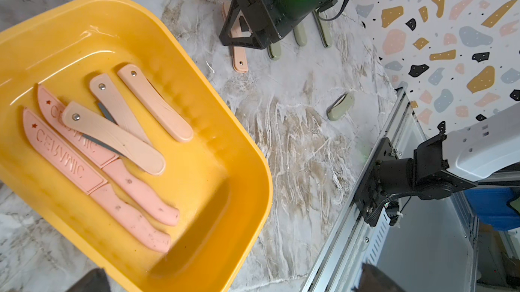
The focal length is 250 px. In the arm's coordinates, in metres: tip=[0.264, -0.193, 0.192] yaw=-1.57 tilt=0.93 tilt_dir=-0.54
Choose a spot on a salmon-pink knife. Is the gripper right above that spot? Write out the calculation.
Salmon-pink knife: pixel (43, 137)
Spot straight below the gripper: (125, 242)
Gap right in the picture ≈ -0.076 m
Gap up in the picture ≈ 0.081 m
Picture right, in the arm's axes = (cos(yaw), sin(yaw)) = (cos(-1.57), sin(-1.57)) = (0.001, -1.000)
Picture up, in the arm's axes = (-sin(yaw), cos(yaw)) = (1.000, 0.001)
Move = gap right × picture right + gap up × picture up = -0.076 × (0.001, -1.000) + 0.081 × (1.000, 0.001) = (0.081, 0.076) m
Target = tip + move = (0.264, -0.193) + (0.081, 0.076) = (0.345, -0.117) m
Length of the move = √(0.081² + 0.076²) = 0.111 m
Lined up (within 0.02 m)? 0.111 ≥ 0.02, so no
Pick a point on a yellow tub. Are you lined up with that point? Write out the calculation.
Yellow tub: pixel (98, 32)
Spot straight below the gripper: (125, 242)
Gap right in the picture ≈ -0.050 m
Gap up in the picture ≈ 0.173 m
Picture right, in the arm's axes = (cos(yaw), sin(yaw)) = (cos(-1.57), sin(-1.57)) = (0.001, -1.000)
Picture up, in the arm's axes = (-sin(yaw), cos(yaw)) = (1.000, 0.001)
Move = gap right × picture right + gap up × picture up = -0.050 × (0.001, -1.000) + 0.173 × (1.000, 0.001) = (0.173, 0.050) m
Target = tip + move = (0.264, -0.193) + (0.173, 0.050) = (0.437, -0.143) m
Length of the move = √(0.173² + 0.050²) = 0.180 m
Lined up (within 0.02 m)? 0.180 ≥ 0.02, so no
